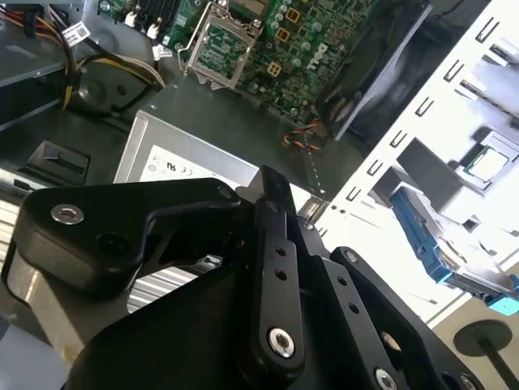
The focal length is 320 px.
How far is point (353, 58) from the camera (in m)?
0.250
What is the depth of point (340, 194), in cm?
21.3
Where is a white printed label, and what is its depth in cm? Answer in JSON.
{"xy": [76, 32], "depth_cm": 28.3}
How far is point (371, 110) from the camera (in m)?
0.200
